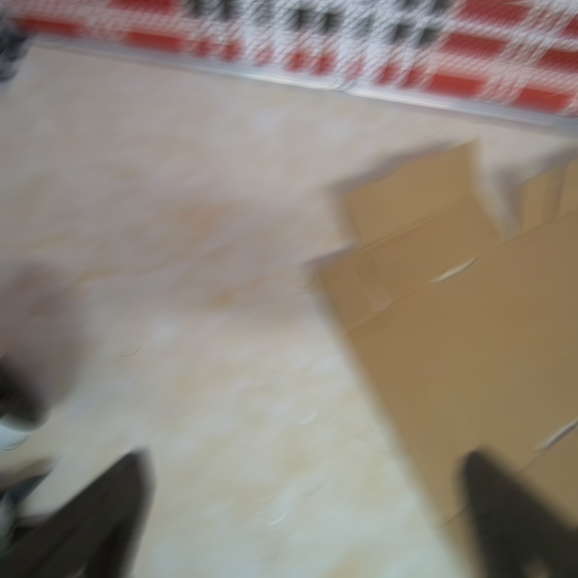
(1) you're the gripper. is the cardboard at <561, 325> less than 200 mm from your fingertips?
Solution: No.
